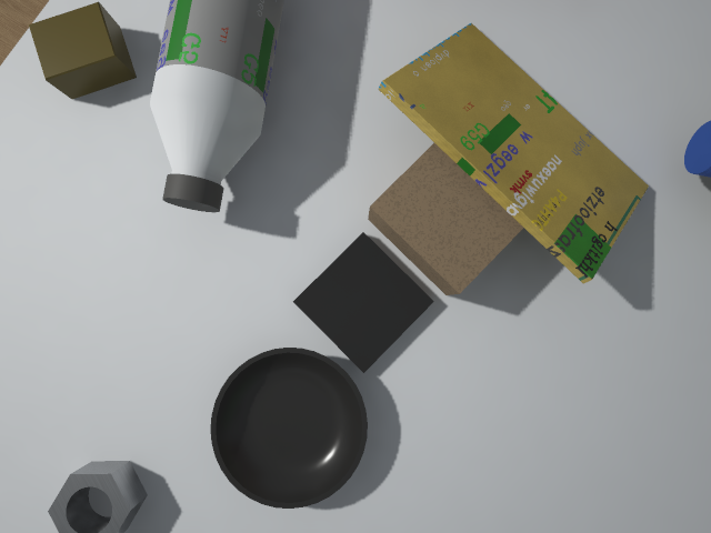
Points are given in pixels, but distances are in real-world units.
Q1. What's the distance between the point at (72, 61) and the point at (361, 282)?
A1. around 0.21 m

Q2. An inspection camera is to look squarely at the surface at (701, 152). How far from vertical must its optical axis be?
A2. around 90 degrees

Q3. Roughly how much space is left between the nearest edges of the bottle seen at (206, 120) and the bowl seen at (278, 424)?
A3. around 0.08 m

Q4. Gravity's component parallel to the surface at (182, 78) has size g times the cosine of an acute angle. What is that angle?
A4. around 82 degrees

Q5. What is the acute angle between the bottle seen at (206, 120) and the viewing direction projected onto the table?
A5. around 8 degrees

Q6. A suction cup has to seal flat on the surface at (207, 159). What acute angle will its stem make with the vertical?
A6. around 43 degrees

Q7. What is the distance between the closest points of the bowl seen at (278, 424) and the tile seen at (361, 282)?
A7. around 0.01 m

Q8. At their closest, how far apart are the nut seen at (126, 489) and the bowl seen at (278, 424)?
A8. around 0.05 m

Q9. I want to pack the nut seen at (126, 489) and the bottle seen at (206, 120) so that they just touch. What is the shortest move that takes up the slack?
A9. around 0.15 m

